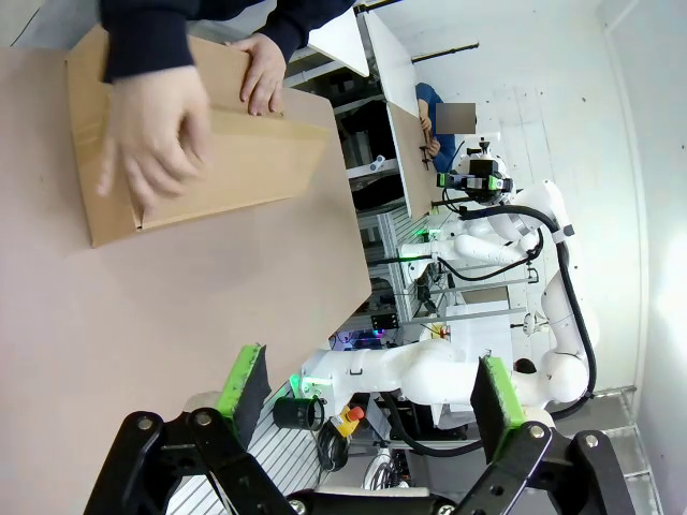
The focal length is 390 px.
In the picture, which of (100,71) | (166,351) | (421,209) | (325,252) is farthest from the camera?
(421,209)

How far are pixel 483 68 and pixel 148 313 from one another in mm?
3128

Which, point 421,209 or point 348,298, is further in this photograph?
point 421,209

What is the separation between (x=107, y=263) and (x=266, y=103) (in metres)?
0.337

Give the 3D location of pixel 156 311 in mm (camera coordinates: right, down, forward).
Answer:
(-250, 65, 476)

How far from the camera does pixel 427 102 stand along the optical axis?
241.7cm

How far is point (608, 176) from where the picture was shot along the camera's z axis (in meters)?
2.618

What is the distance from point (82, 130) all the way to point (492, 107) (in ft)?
10.137

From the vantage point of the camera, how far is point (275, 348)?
2.328 ft

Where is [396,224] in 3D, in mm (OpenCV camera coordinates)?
(270, -197, 1996)

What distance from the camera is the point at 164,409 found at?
460mm

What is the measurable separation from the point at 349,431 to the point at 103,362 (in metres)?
0.843

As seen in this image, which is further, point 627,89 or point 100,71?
point 627,89

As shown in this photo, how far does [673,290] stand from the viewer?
7.180ft

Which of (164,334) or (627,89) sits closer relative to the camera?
(164,334)

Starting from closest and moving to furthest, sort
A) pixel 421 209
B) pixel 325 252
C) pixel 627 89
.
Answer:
pixel 325 252, pixel 421 209, pixel 627 89

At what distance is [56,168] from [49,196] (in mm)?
35

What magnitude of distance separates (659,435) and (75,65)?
3.940 metres

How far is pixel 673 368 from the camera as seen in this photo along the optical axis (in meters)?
2.176

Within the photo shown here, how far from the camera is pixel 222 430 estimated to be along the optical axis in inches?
3.73

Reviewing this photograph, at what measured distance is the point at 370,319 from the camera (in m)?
2.111

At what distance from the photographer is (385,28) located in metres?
2.047

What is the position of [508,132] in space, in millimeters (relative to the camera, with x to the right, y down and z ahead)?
(1324, -1053, 2844)
